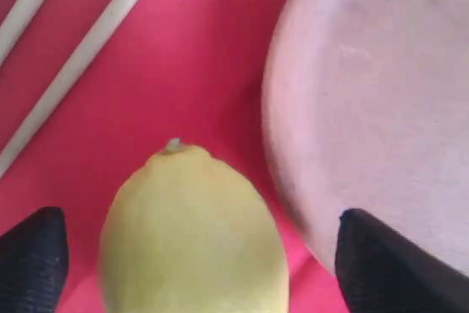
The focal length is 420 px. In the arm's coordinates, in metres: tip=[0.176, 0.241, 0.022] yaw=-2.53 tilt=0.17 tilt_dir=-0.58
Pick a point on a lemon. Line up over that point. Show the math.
Lemon: pixel (194, 248)
Spot straight below the gripper: (206, 239)
Gap right in the image ≈ -0.002 m
Gap up in the image ≈ 0.005 m, ignoring height (the point only appears below the landing spot because of the viewpoint)
Image right, in the arm's axes = (cos(yaw), sin(yaw)) = (cos(-2.53), sin(-2.53)) = (-0.819, -0.574)
Image up, in the arm's axes = (-sin(yaw), cos(yaw)) = (0.574, -0.819)
Move = gap right × image right + gap up × image up = -0.002 × (-0.819, -0.574) + 0.005 × (0.574, -0.819) = (0.005, -0.003) m
Target = tip + move = (0.176, 0.241) + (0.005, -0.003) = (0.181, 0.238) m
Length of the move = √(0.005² + (-0.003)²) = 0.006 m
Lined up before moving (within 0.02 m)? 0.006 < 0.02, so yes
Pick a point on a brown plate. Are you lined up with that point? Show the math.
Brown plate: pixel (380, 87)
Spot straight below the gripper: (206, 239)
Gap right in the image ≈ 0.054 m
Gap up in the image ≈ 0.043 m
Image right, in the arm's axes = (cos(yaw), sin(yaw)) = (cos(-2.53), sin(-2.53)) = (-0.819, -0.574)
Image up, in the arm's axes = (-sin(yaw), cos(yaw)) = (0.574, -0.819)
Move = gap right × image right + gap up × image up = 0.054 × (-0.819, -0.574) + 0.043 × (0.574, -0.819) = (-0.020, -0.066) m
Target = tip + move = (0.176, 0.241) + (-0.020, -0.066) = (0.156, 0.175) m
Length of the move = √((-0.020)² + (-0.066)²) = 0.069 m
Lined up (within 0.02 m)? 0.069 ≥ 0.02, so no
